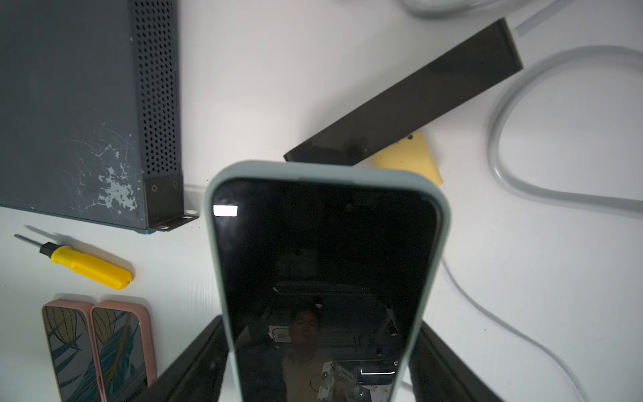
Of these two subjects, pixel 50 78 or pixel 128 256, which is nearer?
pixel 50 78

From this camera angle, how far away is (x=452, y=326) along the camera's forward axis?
0.207 meters

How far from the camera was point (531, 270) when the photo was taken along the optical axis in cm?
18.9

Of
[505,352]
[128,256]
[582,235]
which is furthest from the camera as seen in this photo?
[128,256]

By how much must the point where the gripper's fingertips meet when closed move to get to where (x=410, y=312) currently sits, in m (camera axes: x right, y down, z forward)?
(0.034, -0.012, -0.013)

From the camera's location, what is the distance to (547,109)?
6.76 inches

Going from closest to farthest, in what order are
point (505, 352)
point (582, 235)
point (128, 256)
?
point (582, 235) < point (505, 352) < point (128, 256)

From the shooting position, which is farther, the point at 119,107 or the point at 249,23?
the point at 249,23

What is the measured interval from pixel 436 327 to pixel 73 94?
1.217 feet

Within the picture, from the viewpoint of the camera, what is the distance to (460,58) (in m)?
0.136

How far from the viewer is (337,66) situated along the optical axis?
195mm

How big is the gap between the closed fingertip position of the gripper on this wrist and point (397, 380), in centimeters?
3.9

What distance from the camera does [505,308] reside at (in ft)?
0.646

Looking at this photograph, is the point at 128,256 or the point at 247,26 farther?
the point at 128,256

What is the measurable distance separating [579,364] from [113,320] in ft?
1.547

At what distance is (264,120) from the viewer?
0.697 ft

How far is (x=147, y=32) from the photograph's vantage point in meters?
0.181

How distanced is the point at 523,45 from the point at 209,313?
14.47 inches

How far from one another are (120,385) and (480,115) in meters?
0.478

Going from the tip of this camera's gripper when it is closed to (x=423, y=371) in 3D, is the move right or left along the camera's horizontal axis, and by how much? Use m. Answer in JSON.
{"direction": "right", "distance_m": 0.038}

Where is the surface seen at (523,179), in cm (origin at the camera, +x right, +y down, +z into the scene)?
(16.6, -1.4, 18.0)

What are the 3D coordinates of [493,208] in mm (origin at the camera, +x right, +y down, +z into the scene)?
(148, 8, 188)

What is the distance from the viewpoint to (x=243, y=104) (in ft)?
0.702

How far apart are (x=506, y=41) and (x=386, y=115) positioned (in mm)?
76

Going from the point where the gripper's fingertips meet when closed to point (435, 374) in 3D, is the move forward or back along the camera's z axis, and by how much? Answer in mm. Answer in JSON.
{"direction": "back", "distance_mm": 22}

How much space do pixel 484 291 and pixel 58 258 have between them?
1.476 feet

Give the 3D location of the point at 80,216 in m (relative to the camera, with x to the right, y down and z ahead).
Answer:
(-0.222, 0.016, 0.212)
